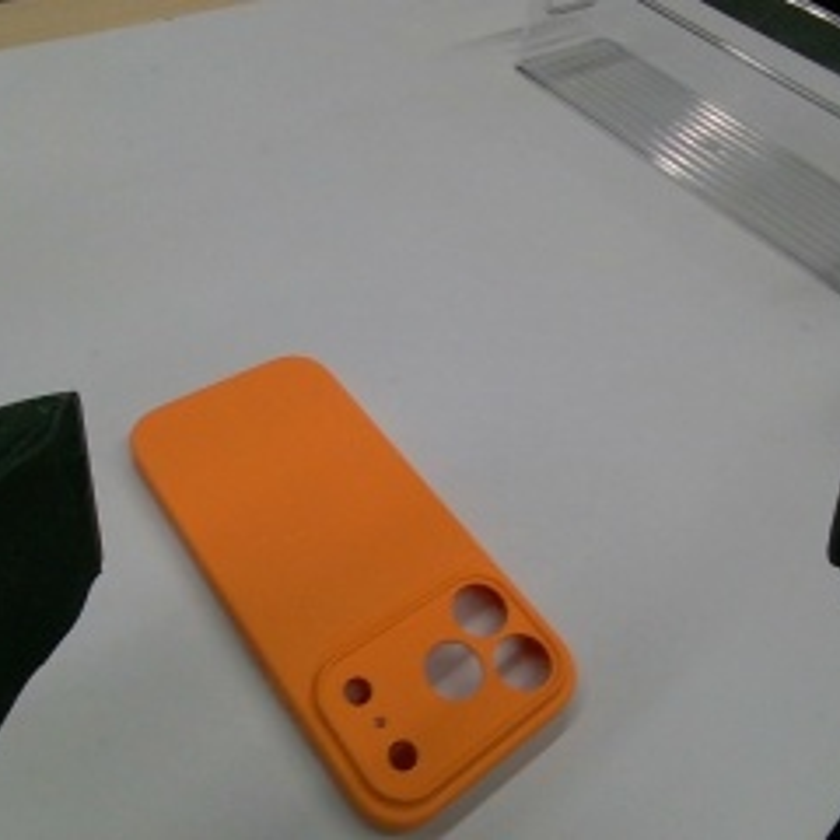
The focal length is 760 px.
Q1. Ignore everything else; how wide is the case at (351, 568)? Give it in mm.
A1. 76 mm.

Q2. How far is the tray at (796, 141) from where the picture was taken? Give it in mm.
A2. 400 mm.

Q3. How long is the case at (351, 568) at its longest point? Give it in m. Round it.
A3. 0.15 m.

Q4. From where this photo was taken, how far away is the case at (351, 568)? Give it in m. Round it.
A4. 0.23 m.

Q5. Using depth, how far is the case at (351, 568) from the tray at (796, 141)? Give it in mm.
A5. 339 mm.

